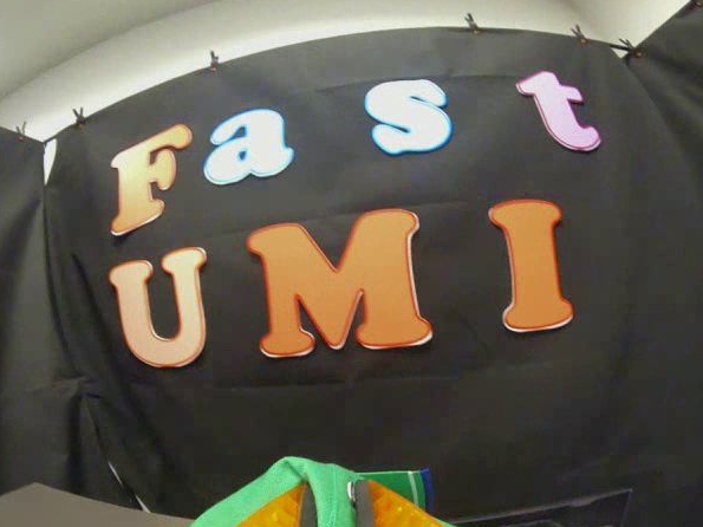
<question>So how far away from us is the spot at column 470, row 106 in this picture, in cm?</question>
<answer>90.7</answer>
<question>how far away is the spot at column 312, row 454 from the spot at column 316, row 443
Report lengths in cm.</question>
<answer>3.7</answer>
<question>Work out whether the spot at column 66, row 357 or the spot at column 98, row 148 is the more distant one.</question>
<answer>spot at column 98, row 148</answer>
<question>Quick one: depth of the spot at column 312, row 454, in cm?</question>
<answer>81.1</answer>
<question>Estimate depth: the spot at column 316, row 443. Report lengths in cm.</question>
<answer>81.1</answer>
<question>Find the distance between the spot at column 596, row 464 and the camera. Report lengths in cm.</question>
<answer>66.0</answer>
